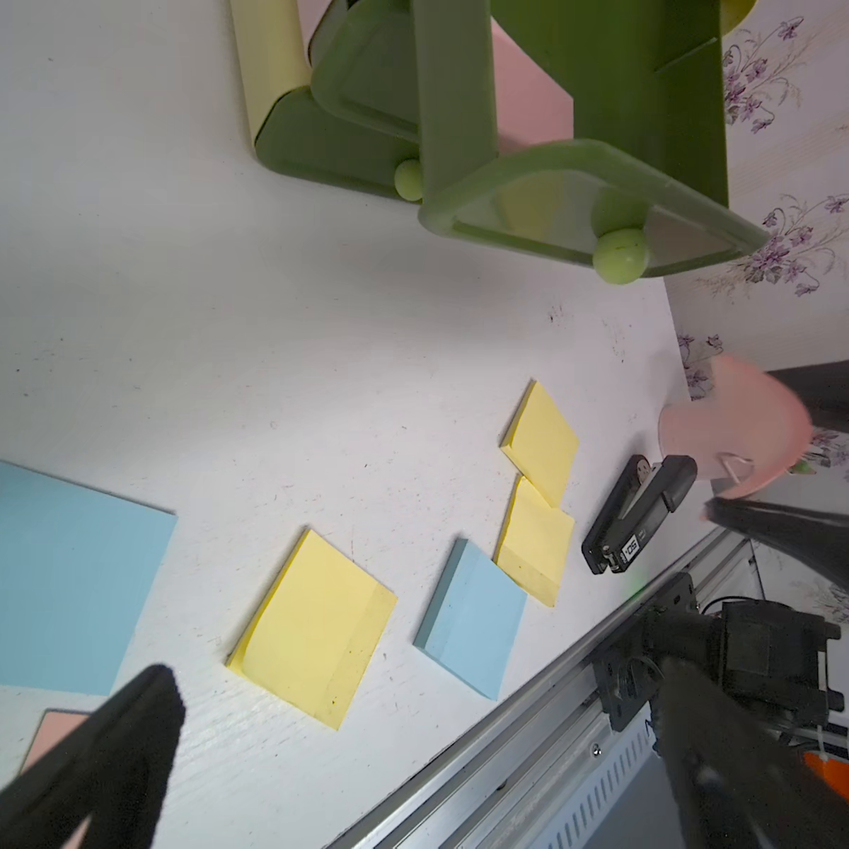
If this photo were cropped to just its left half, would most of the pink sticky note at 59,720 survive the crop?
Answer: Yes
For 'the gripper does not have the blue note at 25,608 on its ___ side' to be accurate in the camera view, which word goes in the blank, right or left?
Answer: Right
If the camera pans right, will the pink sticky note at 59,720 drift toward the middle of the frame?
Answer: No
